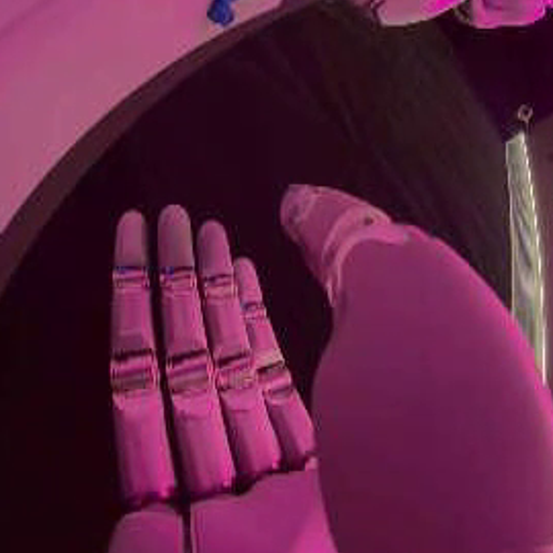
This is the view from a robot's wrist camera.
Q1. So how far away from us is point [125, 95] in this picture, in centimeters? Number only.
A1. 20.9

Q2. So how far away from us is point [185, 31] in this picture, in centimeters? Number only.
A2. 22.1

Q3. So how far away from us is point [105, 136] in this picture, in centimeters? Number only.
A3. 22.8

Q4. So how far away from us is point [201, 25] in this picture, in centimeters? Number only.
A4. 23.6

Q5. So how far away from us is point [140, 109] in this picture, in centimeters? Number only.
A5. 25.4

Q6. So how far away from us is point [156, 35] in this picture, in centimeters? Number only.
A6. 19.3

